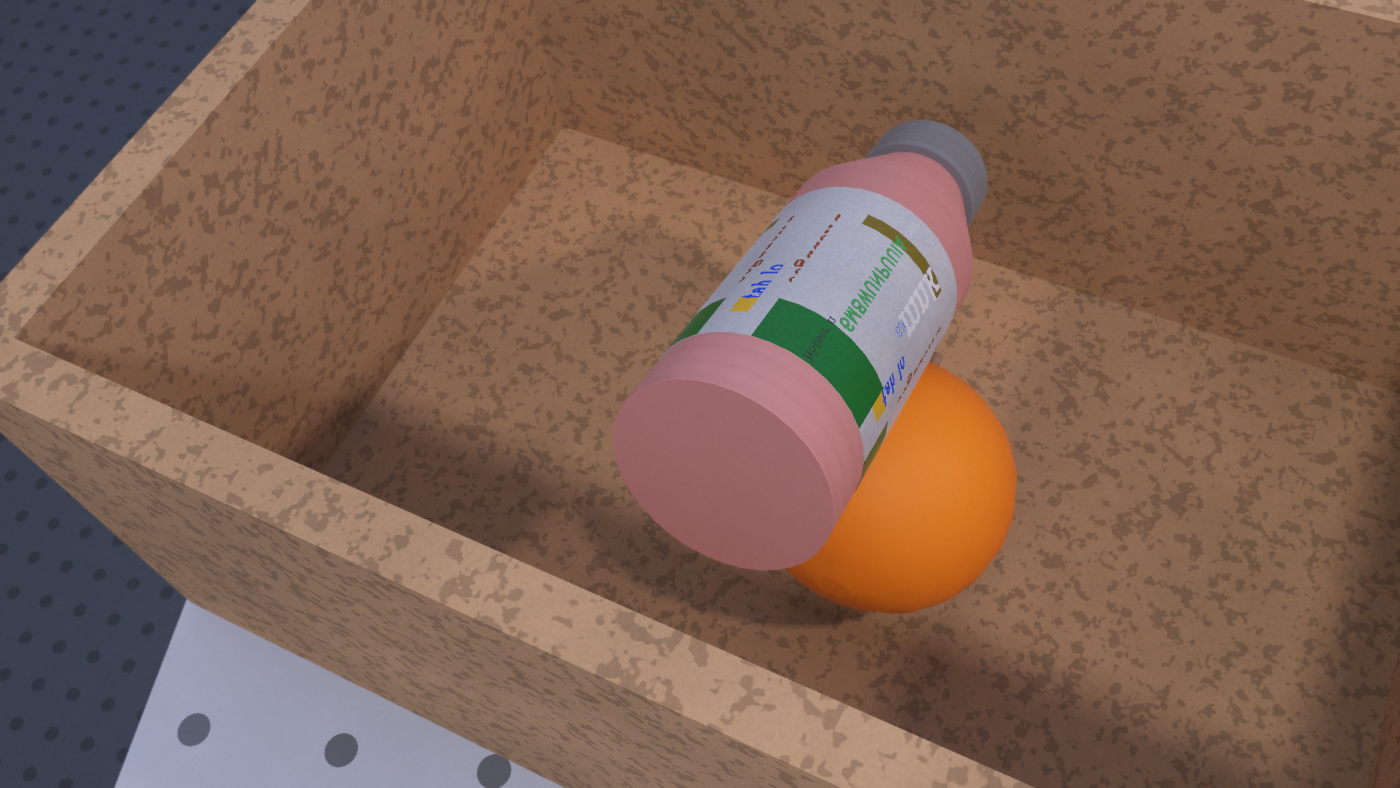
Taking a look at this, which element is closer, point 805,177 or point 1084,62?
point 1084,62

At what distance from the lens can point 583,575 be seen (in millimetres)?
337

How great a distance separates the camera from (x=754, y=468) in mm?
228

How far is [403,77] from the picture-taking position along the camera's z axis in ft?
1.089

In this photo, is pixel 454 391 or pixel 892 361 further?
pixel 454 391

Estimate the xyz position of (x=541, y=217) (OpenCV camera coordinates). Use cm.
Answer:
(-5.0, -5.6, 40.3)

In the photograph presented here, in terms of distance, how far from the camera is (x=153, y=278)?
0.274 meters

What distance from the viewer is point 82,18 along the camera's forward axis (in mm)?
1860

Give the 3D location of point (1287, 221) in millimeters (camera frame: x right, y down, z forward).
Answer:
(145, -42, 314)

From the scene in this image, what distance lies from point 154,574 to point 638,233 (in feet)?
3.804

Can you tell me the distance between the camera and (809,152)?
1.231ft

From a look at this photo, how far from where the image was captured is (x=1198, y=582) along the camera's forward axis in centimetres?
32.2

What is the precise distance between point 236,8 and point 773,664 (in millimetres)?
1785

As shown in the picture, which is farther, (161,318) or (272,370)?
(272,370)

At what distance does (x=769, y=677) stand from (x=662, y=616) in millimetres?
134

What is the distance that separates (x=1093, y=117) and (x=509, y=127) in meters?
0.174

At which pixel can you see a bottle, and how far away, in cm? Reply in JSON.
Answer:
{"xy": [806, 354], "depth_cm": 22.9}

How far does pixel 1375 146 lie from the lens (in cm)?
28.4
